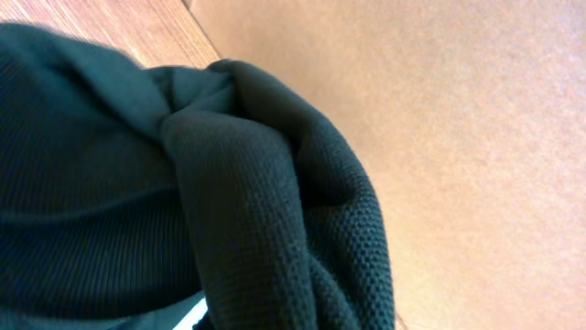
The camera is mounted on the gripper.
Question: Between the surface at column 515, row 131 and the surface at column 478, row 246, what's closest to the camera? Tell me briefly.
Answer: Should be the surface at column 515, row 131.

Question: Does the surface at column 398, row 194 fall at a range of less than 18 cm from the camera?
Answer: no

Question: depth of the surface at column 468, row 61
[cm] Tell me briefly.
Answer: About 25.4 cm.

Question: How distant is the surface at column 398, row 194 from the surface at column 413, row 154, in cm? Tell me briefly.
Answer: Around 7.2 cm, point to point.

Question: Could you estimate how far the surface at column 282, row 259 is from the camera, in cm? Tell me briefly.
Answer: Estimated at 6.4 cm.

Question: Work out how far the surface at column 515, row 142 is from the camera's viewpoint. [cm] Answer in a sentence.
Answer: The surface at column 515, row 142 sits about 26.6 cm away.

